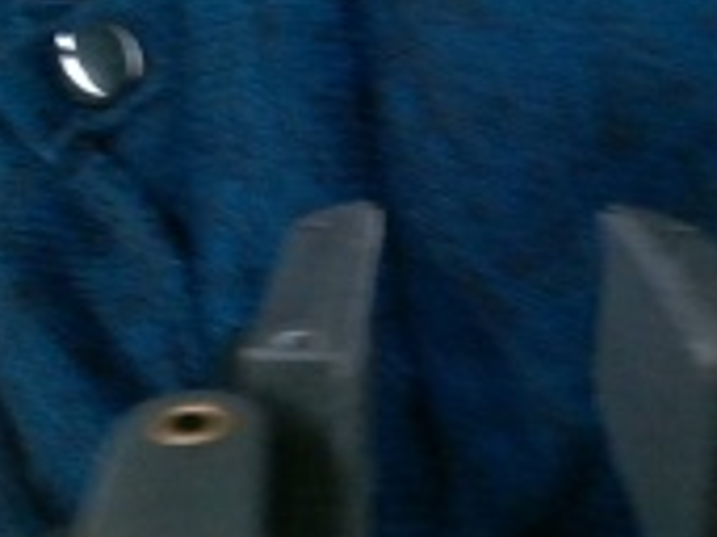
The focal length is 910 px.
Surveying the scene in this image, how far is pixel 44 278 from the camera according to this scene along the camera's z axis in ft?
0.404

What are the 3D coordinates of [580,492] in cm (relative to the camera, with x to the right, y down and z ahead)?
(2.6, 2.6, 10.5)

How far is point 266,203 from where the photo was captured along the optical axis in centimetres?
11.8

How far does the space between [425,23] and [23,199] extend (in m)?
0.065

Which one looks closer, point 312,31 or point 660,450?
point 660,450

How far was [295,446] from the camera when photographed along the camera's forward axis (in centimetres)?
7.4

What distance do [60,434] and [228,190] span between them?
0.118 ft

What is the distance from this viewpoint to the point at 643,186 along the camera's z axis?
12.9 cm

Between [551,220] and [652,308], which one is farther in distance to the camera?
[551,220]

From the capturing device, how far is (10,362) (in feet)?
0.375

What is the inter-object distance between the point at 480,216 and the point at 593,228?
16 millimetres

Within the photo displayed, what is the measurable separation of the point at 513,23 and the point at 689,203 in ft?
0.126

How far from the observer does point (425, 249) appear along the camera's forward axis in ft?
0.400

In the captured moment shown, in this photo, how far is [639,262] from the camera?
8.6 centimetres

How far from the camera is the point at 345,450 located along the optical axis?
74 mm

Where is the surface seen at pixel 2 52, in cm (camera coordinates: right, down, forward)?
(-5.9, -3.6, 15.1)

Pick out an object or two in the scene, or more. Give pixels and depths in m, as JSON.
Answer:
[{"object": "metal snap", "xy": [98, 60], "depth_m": 0.145}]

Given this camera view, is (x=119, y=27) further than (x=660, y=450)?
Yes
